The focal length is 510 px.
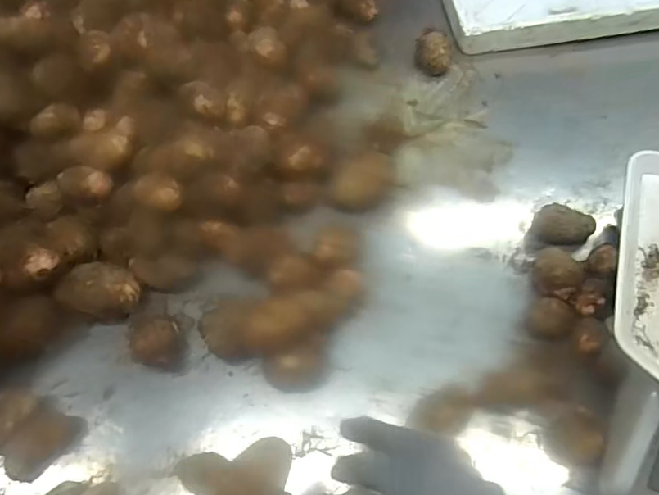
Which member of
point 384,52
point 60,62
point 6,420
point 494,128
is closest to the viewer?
point 6,420

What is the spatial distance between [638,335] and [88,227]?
1.771 ft

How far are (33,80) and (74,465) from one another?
37.7cm

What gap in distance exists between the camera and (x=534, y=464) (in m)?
0.452

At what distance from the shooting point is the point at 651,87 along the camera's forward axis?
2.179 feet

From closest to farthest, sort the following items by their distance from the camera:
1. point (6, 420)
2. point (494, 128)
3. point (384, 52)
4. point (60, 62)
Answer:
point (6, 420)
point (60, 62)
point (494, 128)
point (384, 52)

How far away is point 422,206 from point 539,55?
303mm

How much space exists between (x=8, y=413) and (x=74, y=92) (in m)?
0.323

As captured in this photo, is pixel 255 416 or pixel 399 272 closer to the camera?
pixel 255 416

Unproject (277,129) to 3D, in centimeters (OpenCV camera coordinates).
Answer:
(-5.8, -13.3, 58.4)

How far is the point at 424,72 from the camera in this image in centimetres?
68.6

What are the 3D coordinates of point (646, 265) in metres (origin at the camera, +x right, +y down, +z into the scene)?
(0.262, 0.015, 0.409)

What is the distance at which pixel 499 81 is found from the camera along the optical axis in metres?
0.673

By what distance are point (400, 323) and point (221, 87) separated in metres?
0.327

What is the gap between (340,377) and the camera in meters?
0.505

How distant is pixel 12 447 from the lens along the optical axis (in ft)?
1.613

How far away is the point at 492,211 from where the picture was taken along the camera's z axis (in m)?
0.574

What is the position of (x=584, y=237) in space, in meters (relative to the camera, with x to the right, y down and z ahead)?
(0.274, -0.011, 0.537)

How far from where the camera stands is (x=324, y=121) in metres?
0.615

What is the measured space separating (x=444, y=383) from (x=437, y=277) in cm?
11.2

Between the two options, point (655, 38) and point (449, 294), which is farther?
point (655, 38)

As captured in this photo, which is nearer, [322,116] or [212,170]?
[212,170]

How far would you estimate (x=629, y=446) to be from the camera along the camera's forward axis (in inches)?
15.87
